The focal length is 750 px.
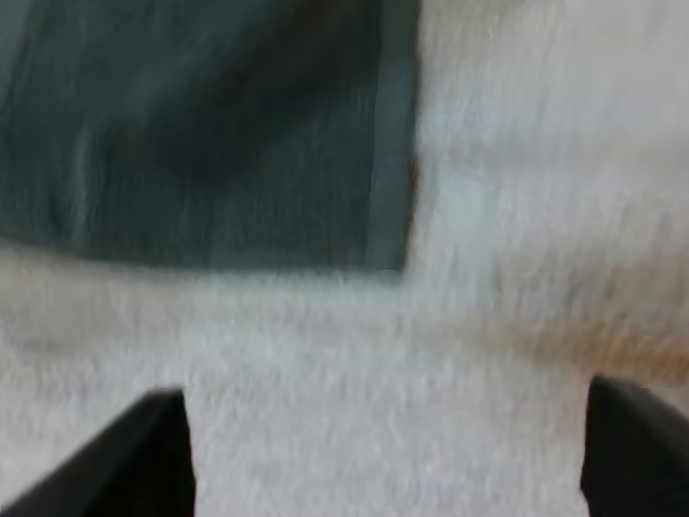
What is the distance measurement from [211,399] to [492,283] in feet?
0.39

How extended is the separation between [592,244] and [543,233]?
0.052 ft

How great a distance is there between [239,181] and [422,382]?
0.356 ft

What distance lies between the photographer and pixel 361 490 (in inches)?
10.42

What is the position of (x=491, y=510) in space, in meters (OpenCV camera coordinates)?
(0.048, 0.082, 0.245)

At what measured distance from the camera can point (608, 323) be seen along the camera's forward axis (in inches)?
9.32

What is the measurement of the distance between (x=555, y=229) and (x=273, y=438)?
0.419ft

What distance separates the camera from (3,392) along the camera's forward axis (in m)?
0.34

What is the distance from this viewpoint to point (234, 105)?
30.3 centimetres

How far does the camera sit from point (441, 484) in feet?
0.83

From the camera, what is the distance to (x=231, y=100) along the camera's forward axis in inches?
11.95

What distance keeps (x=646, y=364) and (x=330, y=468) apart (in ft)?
0.37

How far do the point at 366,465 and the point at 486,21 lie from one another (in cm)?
16.1

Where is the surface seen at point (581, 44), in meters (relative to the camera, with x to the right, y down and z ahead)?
(0.078, -0.070, 0.249)

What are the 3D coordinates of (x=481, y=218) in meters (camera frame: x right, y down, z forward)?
(0.047, -0.014, 0.257)

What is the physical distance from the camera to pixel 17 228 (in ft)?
1.14

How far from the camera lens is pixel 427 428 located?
257 millimetres

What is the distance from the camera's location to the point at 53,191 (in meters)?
0.34
